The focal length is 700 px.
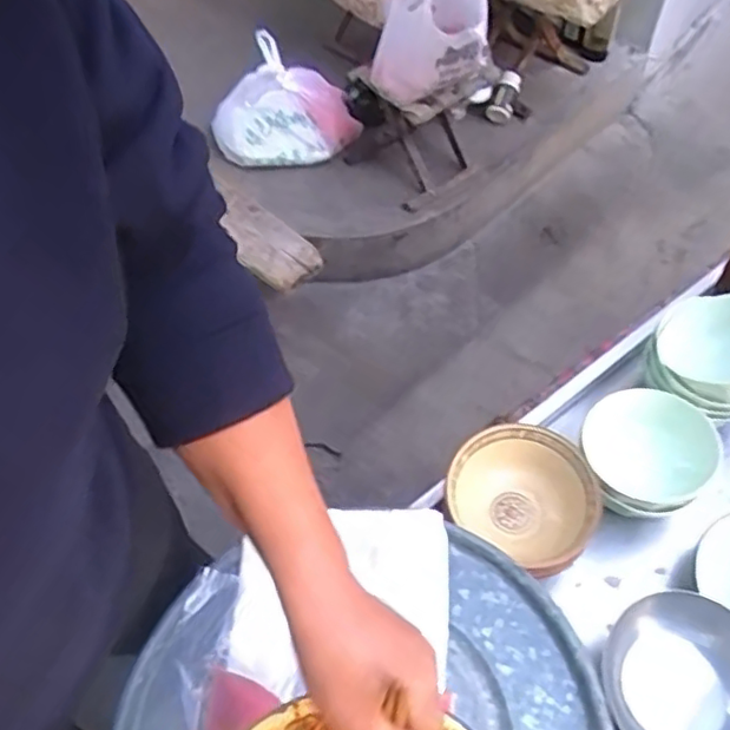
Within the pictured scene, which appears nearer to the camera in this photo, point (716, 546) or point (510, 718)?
point (510, 718)

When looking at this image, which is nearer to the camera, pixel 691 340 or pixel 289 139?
pixel 691 340

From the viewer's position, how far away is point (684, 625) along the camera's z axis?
0.798m

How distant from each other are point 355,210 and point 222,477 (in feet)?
4.211

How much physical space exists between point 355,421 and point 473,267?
1.572ft

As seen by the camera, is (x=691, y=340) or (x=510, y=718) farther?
(x=691, y=340)

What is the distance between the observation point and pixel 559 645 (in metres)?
0.633

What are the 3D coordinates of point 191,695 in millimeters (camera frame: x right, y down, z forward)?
(-153, 293, 617)

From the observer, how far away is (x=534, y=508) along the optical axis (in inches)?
35.74

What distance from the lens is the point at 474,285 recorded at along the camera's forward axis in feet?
5.459

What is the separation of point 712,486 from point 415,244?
0.821 meters

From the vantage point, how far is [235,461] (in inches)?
15.51

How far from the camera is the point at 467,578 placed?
2.216ft

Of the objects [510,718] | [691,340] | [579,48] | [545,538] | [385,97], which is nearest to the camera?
[510,718]

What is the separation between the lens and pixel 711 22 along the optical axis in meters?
1.984

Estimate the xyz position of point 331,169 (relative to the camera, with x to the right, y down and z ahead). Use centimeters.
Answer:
(-7.6, -45.5, 166.9)

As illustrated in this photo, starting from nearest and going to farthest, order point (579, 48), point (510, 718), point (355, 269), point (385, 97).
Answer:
1. point (510, 718)
2. point (385, 97)
3. point (355, 269)
4. point (579, 48)

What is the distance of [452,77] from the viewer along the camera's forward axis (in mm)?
1410

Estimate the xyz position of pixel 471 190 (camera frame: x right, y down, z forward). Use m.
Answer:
(0.257, -0.420, 1.712)

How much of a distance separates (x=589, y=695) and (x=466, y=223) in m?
1.286

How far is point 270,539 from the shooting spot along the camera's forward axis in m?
0.401

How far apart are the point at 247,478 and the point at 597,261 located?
1468 millimetres

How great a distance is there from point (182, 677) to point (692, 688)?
570 millimetres
